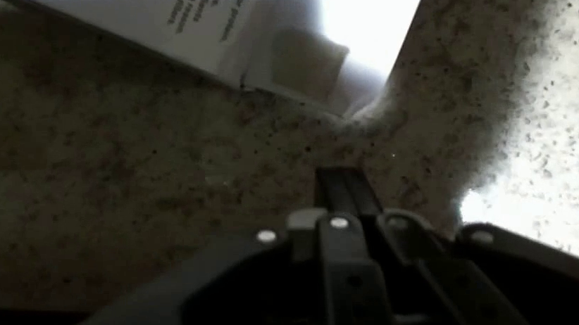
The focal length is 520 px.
> whether the surface at (61, 162) is farther from the viewer than the surface at (445, 255)
A. Yes
B. No
A.
> distance from camera to the surface at (254, 105)?
A. 25.3 centimeters
B. 36.0 centimeters
A.
> The surface at (470, 53) is how far from the surface at (198, 105)?
A. 6.6 centimeters
B. 13.4 centimeters
C. 3.3 centimeters
D. 27.1 centimeters
B.
